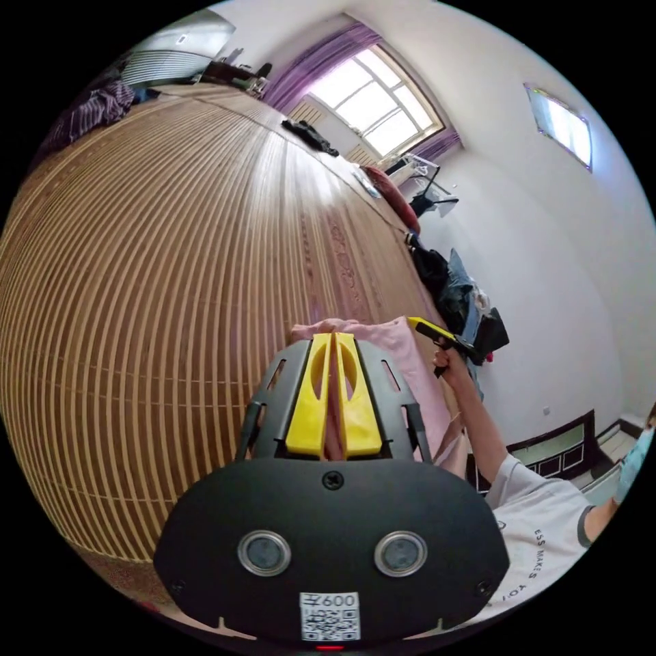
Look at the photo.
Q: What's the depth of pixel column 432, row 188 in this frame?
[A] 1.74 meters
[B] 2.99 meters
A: [B] 2.99 meters
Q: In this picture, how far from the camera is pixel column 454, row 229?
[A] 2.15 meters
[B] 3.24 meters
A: [B] 3.24 meters
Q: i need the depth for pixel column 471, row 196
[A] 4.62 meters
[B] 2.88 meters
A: [B] 2.88 meters
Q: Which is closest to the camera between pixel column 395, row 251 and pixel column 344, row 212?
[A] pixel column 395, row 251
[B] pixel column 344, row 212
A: [B] pixel column 344, row 212
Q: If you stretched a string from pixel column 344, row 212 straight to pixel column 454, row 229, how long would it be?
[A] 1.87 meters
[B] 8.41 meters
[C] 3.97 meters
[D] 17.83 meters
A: [C] 3.97 meters
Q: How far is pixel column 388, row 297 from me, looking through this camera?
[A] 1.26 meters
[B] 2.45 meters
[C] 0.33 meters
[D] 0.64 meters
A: [D] 0.64 meters
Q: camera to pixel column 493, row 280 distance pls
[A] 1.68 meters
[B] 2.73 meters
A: [B] 2.73 meters
